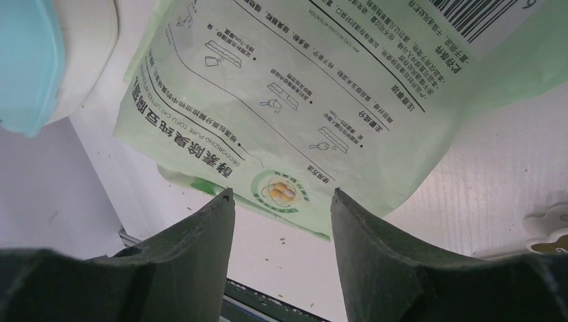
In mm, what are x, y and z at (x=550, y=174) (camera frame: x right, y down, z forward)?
(159, 8, 172)

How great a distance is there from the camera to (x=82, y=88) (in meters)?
0.463

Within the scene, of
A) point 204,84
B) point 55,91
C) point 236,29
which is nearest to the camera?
point 236,29

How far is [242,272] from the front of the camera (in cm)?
46.9

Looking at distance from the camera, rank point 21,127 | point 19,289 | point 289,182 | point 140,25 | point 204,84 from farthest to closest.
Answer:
1. point 21,127
2. point 140,25
3. point 289,182
4. point 204,84
5. point 19,289

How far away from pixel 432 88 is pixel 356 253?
102 millimetres

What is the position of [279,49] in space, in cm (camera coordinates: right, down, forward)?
(-0.4, -6.6, 17.1)

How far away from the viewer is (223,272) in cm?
11.9

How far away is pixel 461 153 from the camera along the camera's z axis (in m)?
0.197

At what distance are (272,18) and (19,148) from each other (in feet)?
2.588

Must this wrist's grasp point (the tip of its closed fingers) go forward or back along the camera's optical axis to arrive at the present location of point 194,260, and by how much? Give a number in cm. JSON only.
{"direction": "back", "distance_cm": 6.8}

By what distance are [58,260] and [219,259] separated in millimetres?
78

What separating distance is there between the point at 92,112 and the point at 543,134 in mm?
692

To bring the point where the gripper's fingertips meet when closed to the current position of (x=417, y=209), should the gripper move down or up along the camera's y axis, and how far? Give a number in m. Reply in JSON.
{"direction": "down", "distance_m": 0.023}

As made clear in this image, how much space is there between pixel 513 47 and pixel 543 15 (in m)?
0.014

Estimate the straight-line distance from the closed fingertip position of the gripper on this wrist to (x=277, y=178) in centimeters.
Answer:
7.2

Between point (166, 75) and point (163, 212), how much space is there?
43.7 cm

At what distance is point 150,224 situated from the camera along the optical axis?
0.645 m

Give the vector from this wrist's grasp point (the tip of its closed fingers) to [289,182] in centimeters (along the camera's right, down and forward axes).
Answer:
(0.3, -0.1, 7.0)

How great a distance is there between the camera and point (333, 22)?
159mm

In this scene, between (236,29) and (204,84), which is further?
(204,84)

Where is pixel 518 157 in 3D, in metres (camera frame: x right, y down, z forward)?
(0.145, -0.002, 0.178)

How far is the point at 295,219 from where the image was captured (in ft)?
0.813

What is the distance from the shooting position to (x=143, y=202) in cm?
61.6

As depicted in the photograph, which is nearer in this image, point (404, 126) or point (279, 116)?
point (404, 126)

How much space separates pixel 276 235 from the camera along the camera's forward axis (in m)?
0.369

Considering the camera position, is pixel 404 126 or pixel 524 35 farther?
pixel 404 126
